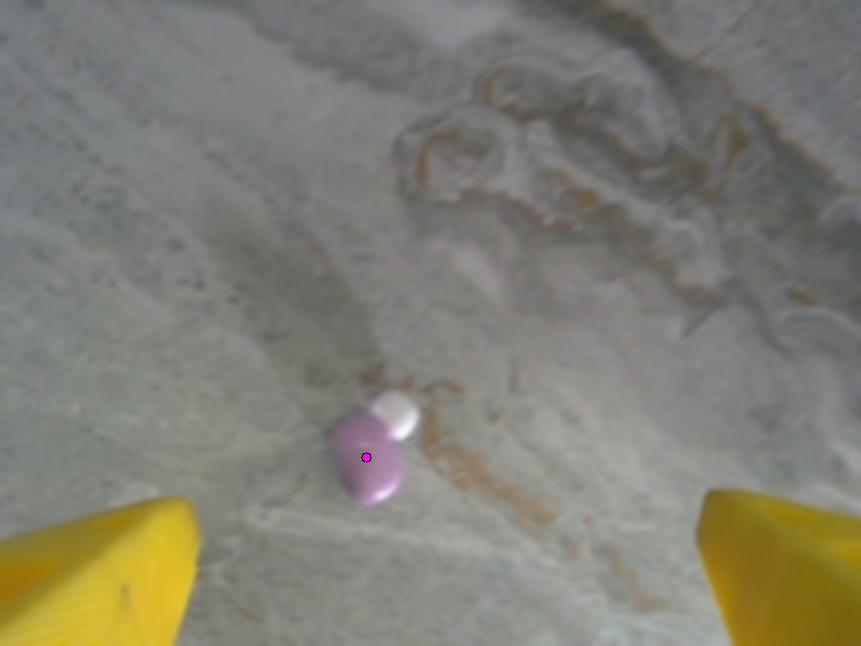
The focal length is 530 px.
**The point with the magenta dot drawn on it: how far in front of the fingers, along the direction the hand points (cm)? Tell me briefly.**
The point with the magenta dot drawn on it is 3.2 centimeters ahead.

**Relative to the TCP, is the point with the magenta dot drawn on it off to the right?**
Nope.

